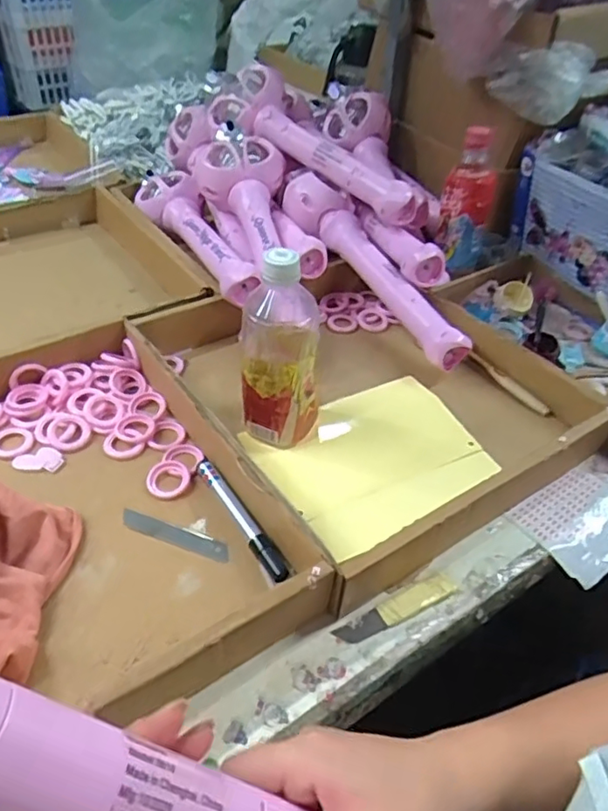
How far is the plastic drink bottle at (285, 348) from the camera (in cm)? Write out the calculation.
Edges: (280, 248), (280, 448)
Physical span across the line of sight ≈ 17.7 cm
Span in the image = 448 − 248 = 200 px
Focal length ≈ 600 px
Distance from the camera = focal length × physical span ÷ span in the image = 600 × 17.7 ÷ 200 = 53.1 cm
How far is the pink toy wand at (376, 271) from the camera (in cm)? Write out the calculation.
Edges: (290, 180), (465, 358)
Physical span across the line of sight ≈ 30.3 cm
Span in the image = √((465 − 290)² + (358 − 180)²) = 250 px
Distance from the camera = focal length × physical span ÷ span in the image = 600 × 30.3 ÷ 250 = 72.7 cm
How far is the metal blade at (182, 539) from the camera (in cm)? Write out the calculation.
Edges: (123, 516), (228, 554)
Physical span across the line of sight ≈ 9.3 cm
Span in the image = √((228 − 123)² + (554 − 516)²) = 112 px
Distance from the camera = focal length × physical span ÷ span in the image = 600 × 9.3 ÷ 112 = 49.8 cm
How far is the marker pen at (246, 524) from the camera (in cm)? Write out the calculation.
Edges: (202, 459), (286, 580)
Physical span across the line of sight ≈ 12.2 cm
Span in the image = √((286 − 202)² + (580 − 459)²) = 147 px
Distance from the camera = focal length × physical span ÷ span in the image = 600 × 12.2 ÷ 147 = 49.8 cm
